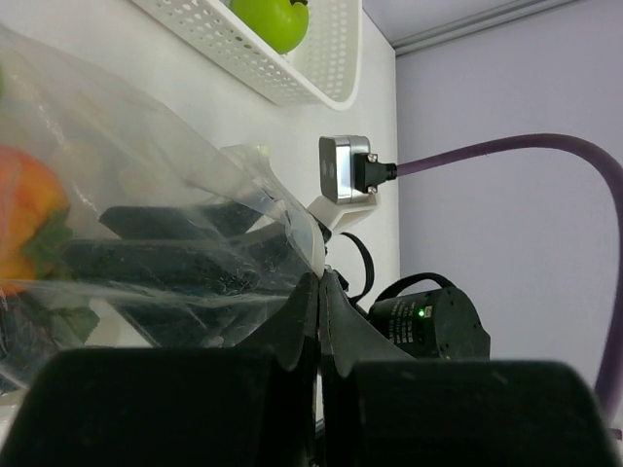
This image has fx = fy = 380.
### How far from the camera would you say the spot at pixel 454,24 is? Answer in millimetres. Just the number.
793

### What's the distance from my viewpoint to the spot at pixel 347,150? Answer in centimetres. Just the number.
22.5

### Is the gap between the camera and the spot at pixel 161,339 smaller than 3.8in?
No.

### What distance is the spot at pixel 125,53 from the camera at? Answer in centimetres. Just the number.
30.9

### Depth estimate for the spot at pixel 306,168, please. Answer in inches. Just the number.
20.6

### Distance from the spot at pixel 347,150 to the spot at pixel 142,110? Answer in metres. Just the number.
0.197

